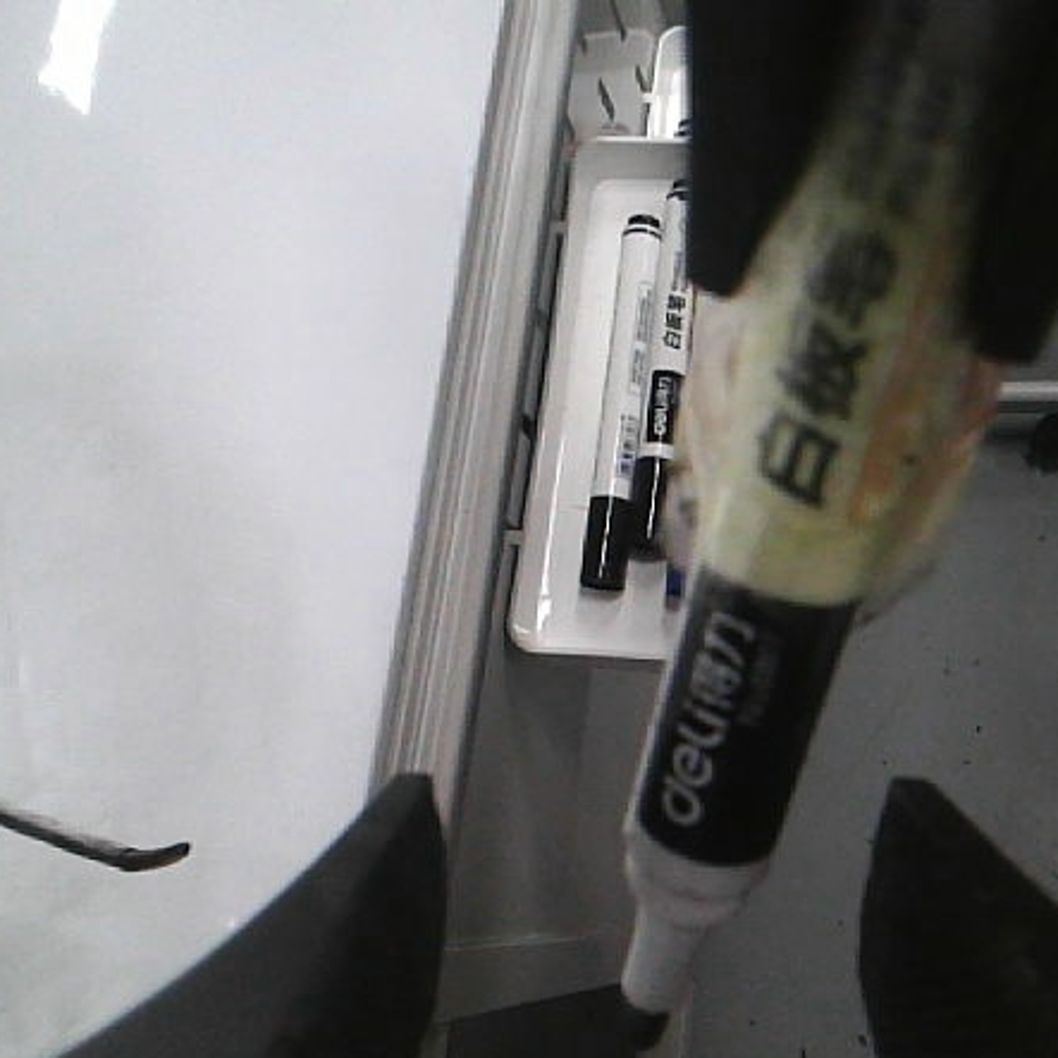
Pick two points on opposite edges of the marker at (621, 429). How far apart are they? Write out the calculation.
Real size ≈ 14.4 cm
Edge pixels: (602, 587), (647, 215)
Size in the image = √((647 - 602)² + (587 - 215)²) = 375 px
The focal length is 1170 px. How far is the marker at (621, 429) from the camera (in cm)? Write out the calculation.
Distance from the camera = focal length · real size / size in the image = 1170 · 14.4 / 375 = 44.9 cm
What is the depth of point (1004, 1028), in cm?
7.9
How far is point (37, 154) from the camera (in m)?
0.21
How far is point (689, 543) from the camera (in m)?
0.10
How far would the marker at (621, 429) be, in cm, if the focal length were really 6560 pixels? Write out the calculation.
Distance from the camera = focal length · real size / size in the image = 6560 · 14.4 / 375 = 251.9 cm
